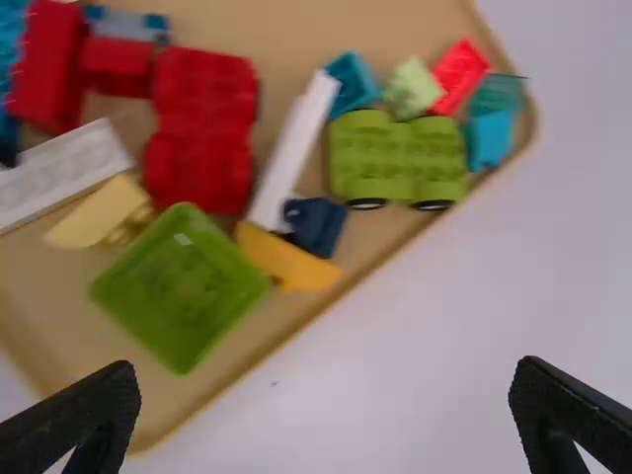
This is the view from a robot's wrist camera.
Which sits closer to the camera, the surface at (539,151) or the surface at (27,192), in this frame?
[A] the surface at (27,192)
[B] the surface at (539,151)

[A] the surface at (27,192)

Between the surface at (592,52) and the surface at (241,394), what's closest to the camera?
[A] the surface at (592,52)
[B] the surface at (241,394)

[B] the surface at (241,394)

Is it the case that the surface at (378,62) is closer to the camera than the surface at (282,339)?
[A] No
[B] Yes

[A] No

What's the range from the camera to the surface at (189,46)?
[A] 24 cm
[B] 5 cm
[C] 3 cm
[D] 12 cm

[A] 24 cm

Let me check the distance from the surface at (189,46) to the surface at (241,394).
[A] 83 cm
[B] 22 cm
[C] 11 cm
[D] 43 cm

[B] 22 cm

